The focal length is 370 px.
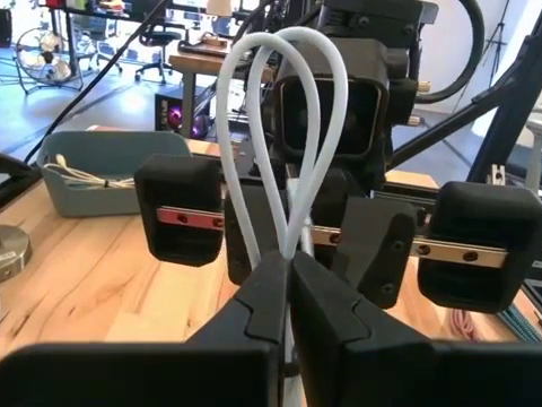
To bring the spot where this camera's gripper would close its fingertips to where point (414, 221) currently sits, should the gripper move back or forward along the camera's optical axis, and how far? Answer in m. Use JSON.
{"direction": "forward", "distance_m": 0.053}

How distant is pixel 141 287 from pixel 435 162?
3.33 metres

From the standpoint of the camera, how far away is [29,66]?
369.2 cm

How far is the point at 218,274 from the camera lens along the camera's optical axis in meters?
0.44

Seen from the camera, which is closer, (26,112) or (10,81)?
(26,112)

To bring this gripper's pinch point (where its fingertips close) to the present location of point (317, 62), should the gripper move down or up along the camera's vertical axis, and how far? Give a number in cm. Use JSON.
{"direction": "up", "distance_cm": 8.1}

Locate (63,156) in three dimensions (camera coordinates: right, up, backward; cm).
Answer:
(-32.2, 7.3, -55.1)

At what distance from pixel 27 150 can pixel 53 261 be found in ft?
8.32

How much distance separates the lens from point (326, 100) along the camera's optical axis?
16.4 cm

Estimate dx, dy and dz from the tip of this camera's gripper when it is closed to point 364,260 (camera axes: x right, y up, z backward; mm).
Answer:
(35, -5, -50)

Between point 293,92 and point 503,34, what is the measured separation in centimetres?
478.1

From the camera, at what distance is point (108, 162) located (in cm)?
58.5

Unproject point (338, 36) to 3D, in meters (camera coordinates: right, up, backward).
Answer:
(0.036, 0.089, -0.197)

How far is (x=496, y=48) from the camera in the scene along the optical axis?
157.34 inches

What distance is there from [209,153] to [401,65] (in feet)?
1.92

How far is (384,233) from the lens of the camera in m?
0.16

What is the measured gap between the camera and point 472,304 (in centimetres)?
17.7

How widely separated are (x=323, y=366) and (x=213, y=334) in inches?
0.95

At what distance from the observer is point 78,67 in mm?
3810

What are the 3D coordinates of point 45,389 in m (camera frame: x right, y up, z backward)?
(-0.023, -0.019, -0.035)

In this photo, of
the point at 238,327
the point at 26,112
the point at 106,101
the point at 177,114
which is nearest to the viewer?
the point at 238,327

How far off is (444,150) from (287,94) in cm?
386.6

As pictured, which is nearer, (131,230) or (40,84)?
(131,230)

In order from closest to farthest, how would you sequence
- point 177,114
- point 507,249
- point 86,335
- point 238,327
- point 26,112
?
point 238,327
point 507,249
point 86,335
point 177,114
point 26,112

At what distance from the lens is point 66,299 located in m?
0.37

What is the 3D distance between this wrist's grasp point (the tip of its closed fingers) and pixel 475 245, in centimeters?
10.4

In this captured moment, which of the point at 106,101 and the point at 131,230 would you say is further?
the point at 106,101
